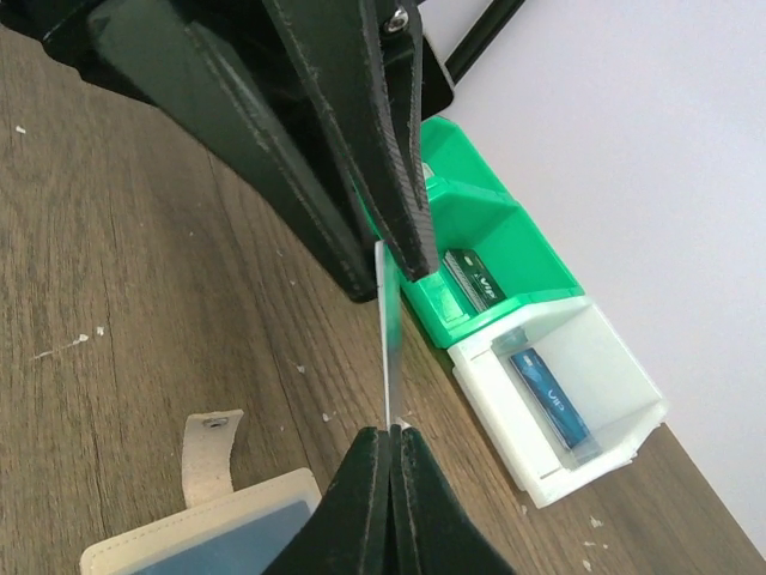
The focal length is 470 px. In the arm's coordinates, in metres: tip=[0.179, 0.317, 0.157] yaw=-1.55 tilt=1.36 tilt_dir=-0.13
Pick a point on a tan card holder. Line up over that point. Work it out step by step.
Tan card holder: pixel (180, 533)
Spot straight below the gripper: (388, 456)
Error right in the picture ≈ -0.004 m
Error up in the picture ≈ 0.028 m, after correcting for the viewing angle (in raw pixels, the point is below the landing spot)
Picture right, in the arm's axes = (cos(yaw), sin(yaw)) = (cos(-1.55), sin(-1.55)) = (0.021, -1.000)
Picture up, in the arm's axes = (-sin(yaw), cos(yaw)) = (1.000, 0.021)
Move = error right × picture right + error up × picture up = -0.004 × (0.021, -1.000) + 0.028 × (1.000, 0.021) = (0.028, 0.005) m
Goal = tip + move = (0.179, 0.317) + (0.028, 0.005) = (0.207, 0.322) m
Length of the move = √(0.028² + 0.005²) = 0.028 m
Lined up before the move (within 0.02 m)? 0.028 ≥ 0.02, so no
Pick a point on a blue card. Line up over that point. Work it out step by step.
Blue card: pixel (233, 549)
Spot straight below the gripper: (388, 456)
Error right in the picture ≈ 0.019 m, after correcting for the viewing angle (in raw pixels, the point is left of the landing spot)
Error up in the picture ≈ 0.027 m, after correcting for the viewing angle (in raw pixels, the point is below the landing spot)
Picture right, in the arm's axes = (cos(yaw), sin(yaw)) = (cos(-1.55), sin(-1.55)) = (0.021, -1.000)
Picture up, in the arm's axes = (-sin(yaw), cos(yaw)) = (1.000, 0.021)
Move = error right × picture right + error up × picture up = 0.019 × (0.021, -1.000) + 0.027 × (1.000, 0.021) = (0.027, -0.018) m
Goal = tip + move = (0.179, 0.317) + (0.027, -0.018) = (0.206, 0.299) m
Length of the move = √(0.027² + (-0.018)²) = 0.032 m
Lined up before the move (within 0.02 m)? 0.032 ≥ 0.02, so no
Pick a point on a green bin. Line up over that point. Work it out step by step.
Green bin: pixel (497, 234)
Spot straight below the gripper: (388, 456)
Error right in the picture ≈ 0.208 m
Error up in the picture ≈ 0.372 m
Picture right, in the arm's axes = (cos(yaw), sin(yaw)) = (cos(-1.55), sin(-1.55)) = (0.021, -1.000)
Picture up, in the arm's axes = (-sin(yaw), cos(yaw)) = (1.000, 0.021)
Move = error right × picture right + error up × picture up = 0.208 × (0.021, -1.000) + 0.372 × (1.000, 0.021) = (0.376, -0.200) m
Goal = tip + move = (0.179, 0.317) + (0.376, -0.200) = (0.555, 0.117) m
Length of the move = √(0.376² + (-0.200)²) = 0.426 m
Lined up before the move (within 0.02 m)? 0.426 ≥ 0.02, so no
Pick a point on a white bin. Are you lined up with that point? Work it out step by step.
White bin: pixel (587, 401)
Spot straight below the gripper: (388, 456)
Error right in the picture ≈ 0.319 m
Error up in the picture ≈ 0.220 m
Picture right, in the arm's axes = (cos(yaw), sin(yaw)) = (cos(-1.55), sin(-1.55)) = (0.021, -1.000)
Picture up, in the arm's axes = (-sin(yaw), cos(yaw)) = (1.000, 0.021)
Move = error right × picture right + error up × picture up = 0.319 × (0.021, -1.000) + 0.220 × (1.000, 0.021) = (0.227, -0.314) m
Goal = tip + move = (0.179, 0.317) + (0.227, -0.314) = (0.406, 0.003) m
Length of the move = √(0.227² + (-0.314)²) = 0.387 m
Lined up (within 0.02 m)? 0.387 ≥ 0.02, so no
